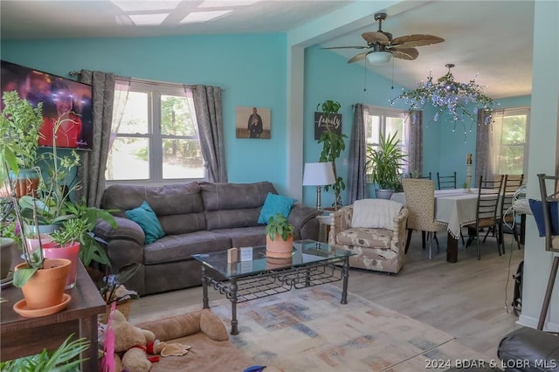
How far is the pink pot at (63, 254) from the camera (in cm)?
105.3
